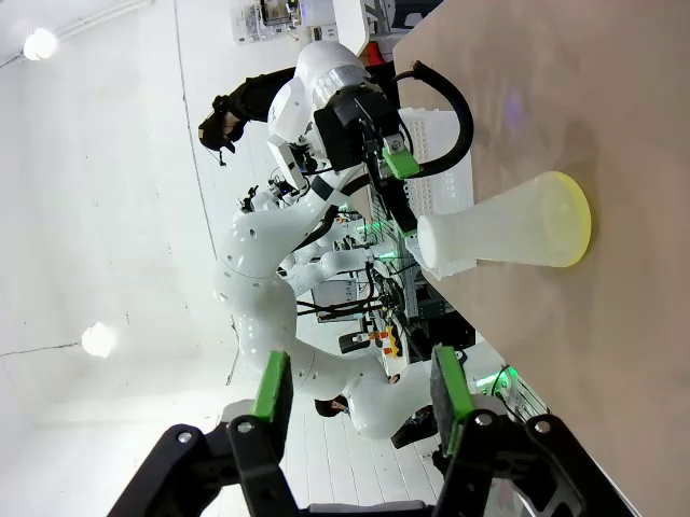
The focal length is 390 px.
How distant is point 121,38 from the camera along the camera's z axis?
10.211 ft

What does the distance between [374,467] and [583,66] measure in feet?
11.206

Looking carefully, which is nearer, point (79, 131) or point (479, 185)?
point (479, 185)

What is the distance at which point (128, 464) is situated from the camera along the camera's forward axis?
305.4 cm

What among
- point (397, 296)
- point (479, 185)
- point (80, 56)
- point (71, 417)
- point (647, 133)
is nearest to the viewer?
point (647, 133)

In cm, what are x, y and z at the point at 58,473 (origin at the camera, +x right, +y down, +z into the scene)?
(-297.3, 215.3, 277.4)

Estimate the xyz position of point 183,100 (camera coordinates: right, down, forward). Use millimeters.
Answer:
(-1692, -1690, 3531)

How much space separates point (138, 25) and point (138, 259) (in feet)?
8.539

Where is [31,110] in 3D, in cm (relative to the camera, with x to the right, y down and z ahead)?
(-355.8, -173.4, 308.0)

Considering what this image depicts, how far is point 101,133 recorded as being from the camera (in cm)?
342.0

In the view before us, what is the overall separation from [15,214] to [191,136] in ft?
8.063

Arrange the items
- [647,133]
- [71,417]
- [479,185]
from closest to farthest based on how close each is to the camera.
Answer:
[647,133] < [479,185] < [71,417]

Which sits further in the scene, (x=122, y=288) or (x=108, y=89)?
(x=122, y=288)

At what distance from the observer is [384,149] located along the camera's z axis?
1.156ft

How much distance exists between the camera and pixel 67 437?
322.2cm

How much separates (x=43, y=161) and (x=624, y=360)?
194.26 inches

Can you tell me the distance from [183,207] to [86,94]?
1.734 metres

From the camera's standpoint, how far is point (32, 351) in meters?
3.921

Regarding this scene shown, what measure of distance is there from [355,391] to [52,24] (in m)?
4.807

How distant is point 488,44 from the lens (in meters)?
0.446

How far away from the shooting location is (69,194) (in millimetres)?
3531

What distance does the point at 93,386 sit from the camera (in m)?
4.011
